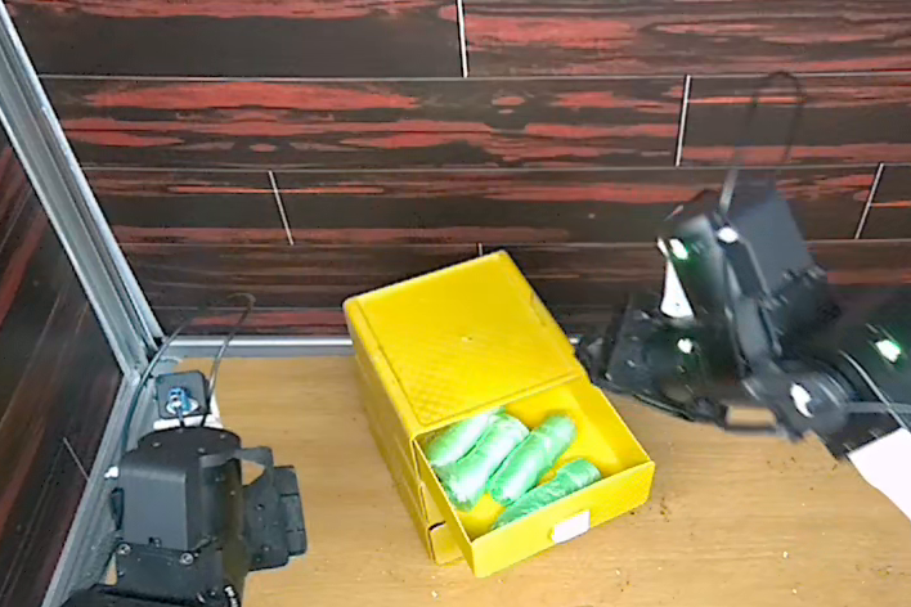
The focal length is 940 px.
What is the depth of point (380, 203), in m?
1.075
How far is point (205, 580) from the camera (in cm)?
53.6
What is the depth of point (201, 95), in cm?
98.1
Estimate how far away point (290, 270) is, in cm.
117.3
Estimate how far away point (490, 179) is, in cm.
106.3
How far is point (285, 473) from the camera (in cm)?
68.2
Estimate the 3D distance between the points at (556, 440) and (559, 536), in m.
0.104
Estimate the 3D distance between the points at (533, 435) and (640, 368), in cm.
30.7
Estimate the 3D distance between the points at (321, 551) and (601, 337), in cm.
50.7
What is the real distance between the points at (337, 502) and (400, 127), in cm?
42.0
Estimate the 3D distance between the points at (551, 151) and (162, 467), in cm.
64.6
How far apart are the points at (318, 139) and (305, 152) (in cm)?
2.3
